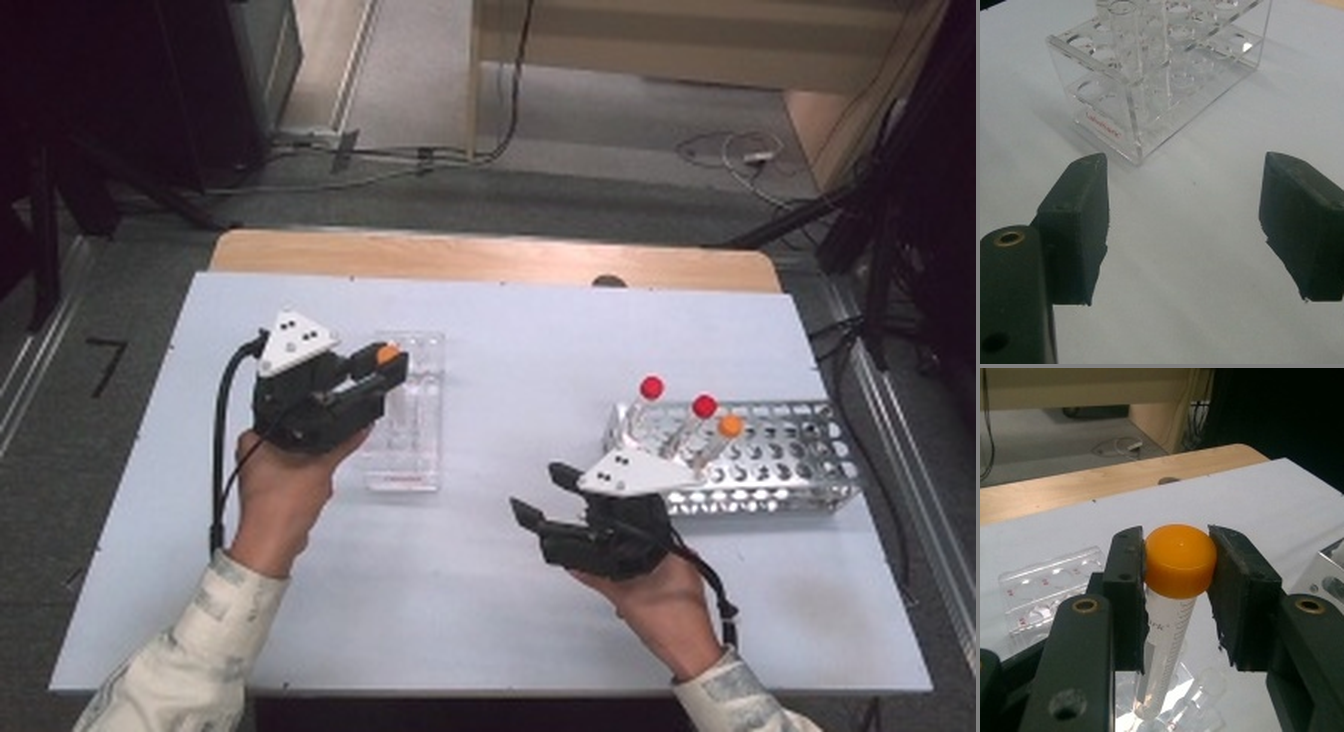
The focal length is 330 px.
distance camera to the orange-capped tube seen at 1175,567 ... 0.09 meters
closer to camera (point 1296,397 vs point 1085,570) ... point 1085,570
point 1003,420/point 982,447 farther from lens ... point 1003,420
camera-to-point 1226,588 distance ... 0.09 meters
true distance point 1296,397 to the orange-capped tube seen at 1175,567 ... 1.22 meters
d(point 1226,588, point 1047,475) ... 1.71 meters
